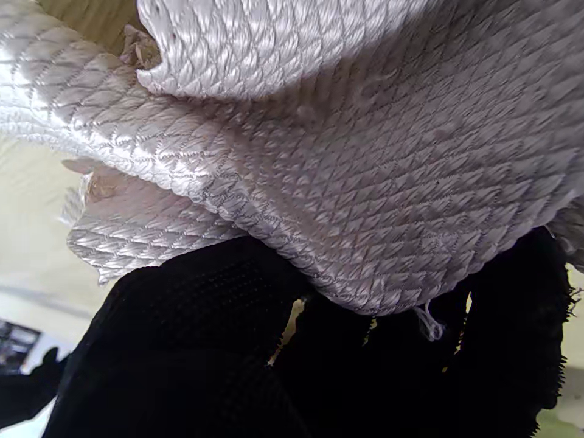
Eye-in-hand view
The estimated depth of point (47, 179) from the camera is 0.15 m.
Looking through the camera, point (64, 289) is about 0.35 m away.
Measured point to point, point (81, 276) and point (19, 249) are 0.05 m apart.
From the lens, point (81, 276) is about 0.29 m away.
The photo places point (8, 261) at a depth of 0.30 m.
Along the camera's viewing axis, point (62, 201) is 0.17 m out.
Of point (19, 249) and point (570, 415), the lower depth value goes to point (19, 249).
